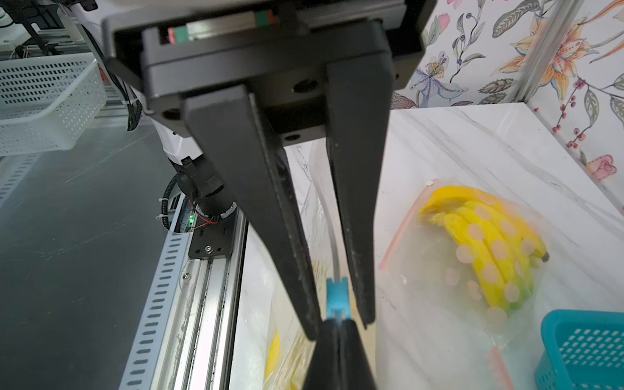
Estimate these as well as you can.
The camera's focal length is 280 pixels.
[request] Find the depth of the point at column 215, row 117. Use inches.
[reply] 3.0 inches
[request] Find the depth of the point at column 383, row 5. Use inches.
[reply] 3.1 inches
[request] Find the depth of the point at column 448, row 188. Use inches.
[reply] 19.3 inches
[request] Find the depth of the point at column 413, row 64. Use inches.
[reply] 3.8 inches
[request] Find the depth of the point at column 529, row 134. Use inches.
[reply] 25.0 inches
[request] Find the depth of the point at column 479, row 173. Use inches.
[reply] 22.5 inches
